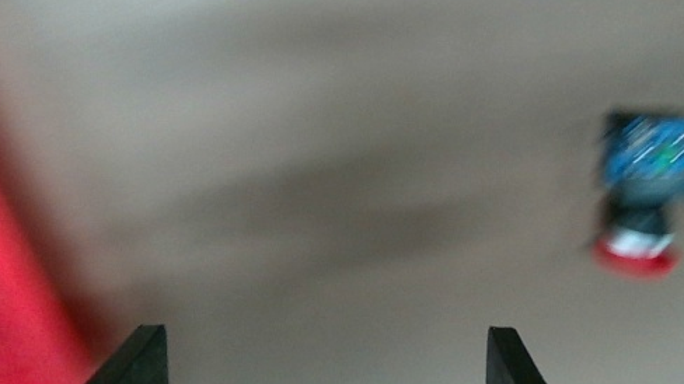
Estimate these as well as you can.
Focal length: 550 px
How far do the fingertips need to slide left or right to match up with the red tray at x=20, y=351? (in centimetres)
15.8 centimetres to the left
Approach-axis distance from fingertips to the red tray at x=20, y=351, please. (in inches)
3.7 inches
